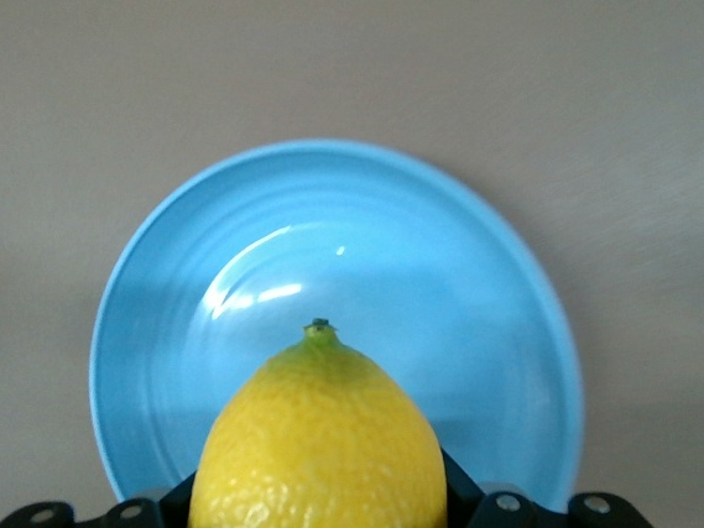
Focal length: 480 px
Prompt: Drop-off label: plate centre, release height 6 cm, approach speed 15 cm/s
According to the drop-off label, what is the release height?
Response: 6 cm

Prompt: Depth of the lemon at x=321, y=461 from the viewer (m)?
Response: 0.093 meters

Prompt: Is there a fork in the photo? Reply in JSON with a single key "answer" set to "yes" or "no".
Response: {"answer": "no"}

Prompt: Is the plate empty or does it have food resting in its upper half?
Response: empty

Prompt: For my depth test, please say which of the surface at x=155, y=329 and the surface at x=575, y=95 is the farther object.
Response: the surface at x=155, y=329

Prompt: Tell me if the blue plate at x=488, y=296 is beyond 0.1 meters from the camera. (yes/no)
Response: yes

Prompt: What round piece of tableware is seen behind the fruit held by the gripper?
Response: a blue plate

